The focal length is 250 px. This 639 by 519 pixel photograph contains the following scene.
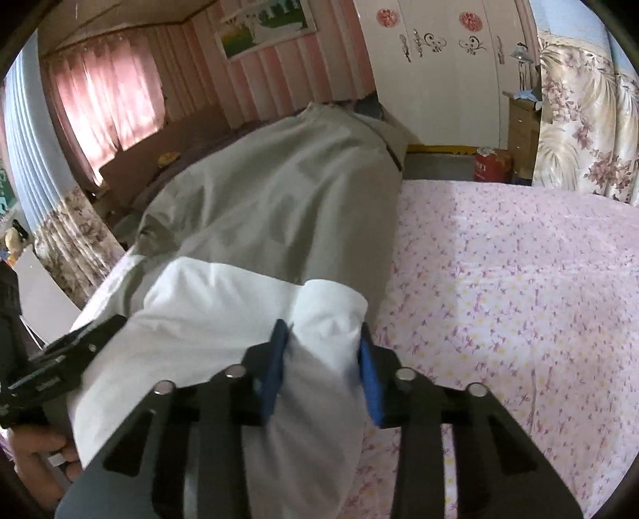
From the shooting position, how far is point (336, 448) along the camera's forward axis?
0.084m

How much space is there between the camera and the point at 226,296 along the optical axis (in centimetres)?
14.5

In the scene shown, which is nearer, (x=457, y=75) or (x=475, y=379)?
(x=475, y=379)

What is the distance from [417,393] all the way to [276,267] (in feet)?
0.369

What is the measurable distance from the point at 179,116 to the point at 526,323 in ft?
11.388

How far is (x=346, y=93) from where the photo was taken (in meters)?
2.392

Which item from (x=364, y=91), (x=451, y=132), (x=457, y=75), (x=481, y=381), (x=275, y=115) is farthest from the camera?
(x=275, y=115)

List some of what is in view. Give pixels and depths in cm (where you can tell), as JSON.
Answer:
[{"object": "floral sheet", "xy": [519, 299], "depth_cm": 14.2}, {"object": "grey fabric", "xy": [278, 192]}, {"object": "red canister", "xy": [490, 164], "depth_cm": 134.1}]

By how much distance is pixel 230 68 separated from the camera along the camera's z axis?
2.342 metres

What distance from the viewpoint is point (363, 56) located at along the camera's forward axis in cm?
198.5

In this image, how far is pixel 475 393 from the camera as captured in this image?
0.199ft

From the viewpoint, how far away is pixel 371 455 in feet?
0.328

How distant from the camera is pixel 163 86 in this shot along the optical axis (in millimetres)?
1952

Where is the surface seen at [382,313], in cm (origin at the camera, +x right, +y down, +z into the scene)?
(4.5, 3.7, 17.3)

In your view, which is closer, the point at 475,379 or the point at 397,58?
the point at 475,379

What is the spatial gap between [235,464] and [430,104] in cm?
250.1

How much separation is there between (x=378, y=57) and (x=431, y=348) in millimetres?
2422

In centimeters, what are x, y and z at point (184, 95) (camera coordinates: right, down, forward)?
(-177.6, -218.9, 229.6)
